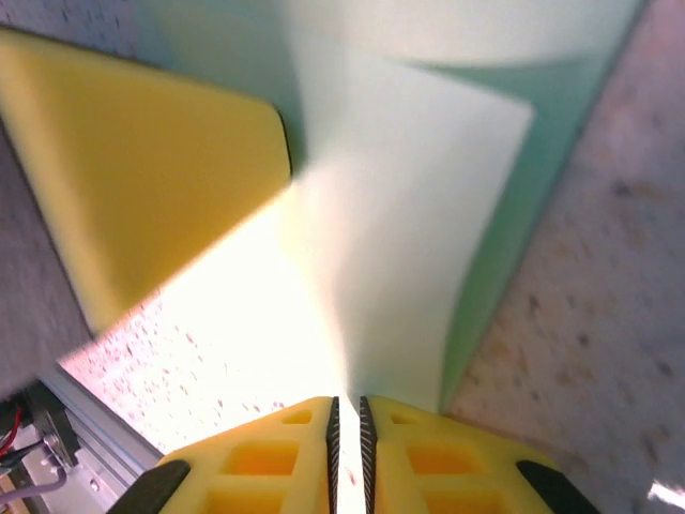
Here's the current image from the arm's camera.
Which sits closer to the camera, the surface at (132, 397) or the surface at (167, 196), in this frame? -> The surface at (167, 196)
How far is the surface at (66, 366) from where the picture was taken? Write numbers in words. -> Two hundred sixty-one millimetres
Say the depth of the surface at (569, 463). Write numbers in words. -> Seventy millimetres
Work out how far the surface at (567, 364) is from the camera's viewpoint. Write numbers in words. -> Sixty-three millimetres
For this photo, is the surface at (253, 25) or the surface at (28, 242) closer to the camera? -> The surface at (28, 242)
